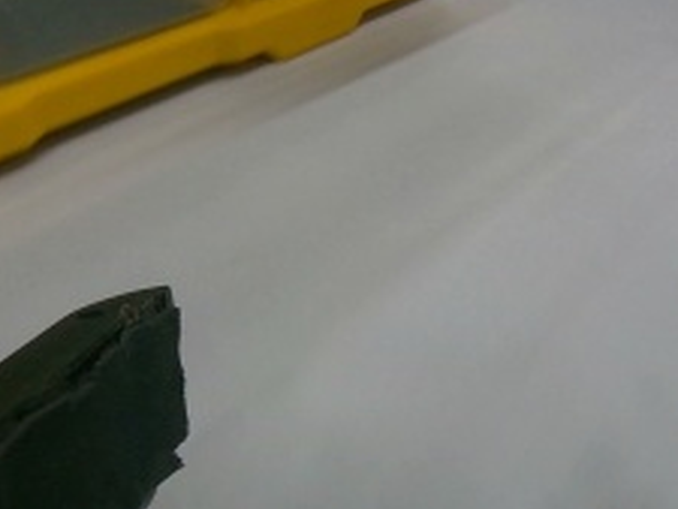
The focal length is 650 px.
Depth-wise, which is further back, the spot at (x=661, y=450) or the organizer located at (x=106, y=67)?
the organizer located at (x=106, y=67)
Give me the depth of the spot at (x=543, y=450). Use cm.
15.7cm
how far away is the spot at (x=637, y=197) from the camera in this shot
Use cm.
23.8cm
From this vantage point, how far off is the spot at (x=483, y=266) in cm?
20.9cm
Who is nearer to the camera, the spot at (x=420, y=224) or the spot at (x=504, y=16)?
the spot at (x=420, y=224)
